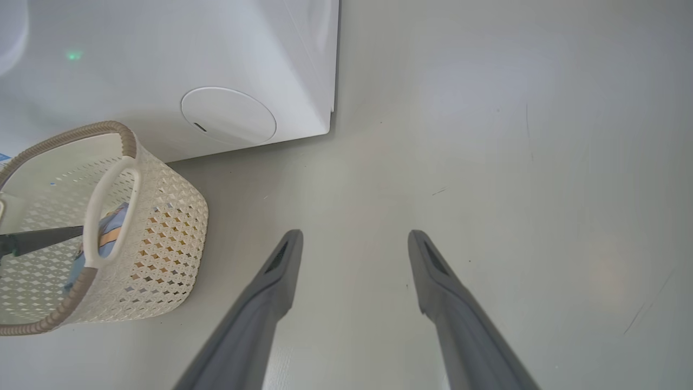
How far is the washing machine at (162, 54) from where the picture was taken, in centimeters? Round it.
23 cm
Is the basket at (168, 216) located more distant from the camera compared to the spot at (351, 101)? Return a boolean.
False
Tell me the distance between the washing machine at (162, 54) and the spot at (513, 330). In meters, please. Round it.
0.40 m
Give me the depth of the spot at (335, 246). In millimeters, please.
304 mm
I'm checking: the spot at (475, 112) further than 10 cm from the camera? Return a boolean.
True
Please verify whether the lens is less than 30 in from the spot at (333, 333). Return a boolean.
True
